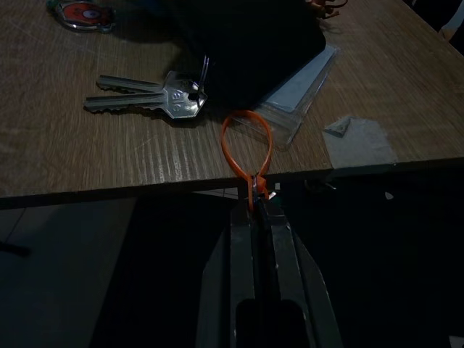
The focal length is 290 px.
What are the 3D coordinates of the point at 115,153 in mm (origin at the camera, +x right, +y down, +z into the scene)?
(-51, -10, 127)

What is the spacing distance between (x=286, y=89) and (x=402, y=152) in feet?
0.237

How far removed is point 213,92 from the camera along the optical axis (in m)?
0.148

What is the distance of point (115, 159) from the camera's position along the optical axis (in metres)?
0.125

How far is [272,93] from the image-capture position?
0.163 metres

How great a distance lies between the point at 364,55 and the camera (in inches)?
8.30

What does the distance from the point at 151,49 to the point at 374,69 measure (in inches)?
5.97

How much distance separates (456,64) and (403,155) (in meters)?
0.130

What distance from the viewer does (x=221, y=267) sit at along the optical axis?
0.076 m

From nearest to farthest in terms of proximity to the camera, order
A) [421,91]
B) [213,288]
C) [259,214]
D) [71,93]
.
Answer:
[213,288]
[259,214]
[71,93]
[421,91]

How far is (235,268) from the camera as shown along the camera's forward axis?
0.240 feet

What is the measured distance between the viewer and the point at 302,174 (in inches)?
5.49

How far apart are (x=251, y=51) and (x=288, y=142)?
0.186ft

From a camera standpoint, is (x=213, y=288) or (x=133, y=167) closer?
(x=213, y=288)

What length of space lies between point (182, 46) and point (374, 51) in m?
0.143

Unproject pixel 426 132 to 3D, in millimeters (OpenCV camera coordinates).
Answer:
(114, -26, 168)

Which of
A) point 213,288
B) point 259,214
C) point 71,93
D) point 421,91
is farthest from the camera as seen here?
point 421,91

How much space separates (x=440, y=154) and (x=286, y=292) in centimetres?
14.2

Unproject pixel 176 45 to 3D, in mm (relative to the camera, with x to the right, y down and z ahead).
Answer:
(-34, -81, 179)

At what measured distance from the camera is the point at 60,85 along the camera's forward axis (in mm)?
146

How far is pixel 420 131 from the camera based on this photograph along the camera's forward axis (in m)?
0.168

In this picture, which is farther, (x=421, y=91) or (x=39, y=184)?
(x=421, y=91)

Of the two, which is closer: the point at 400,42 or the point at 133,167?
the point at 133,167
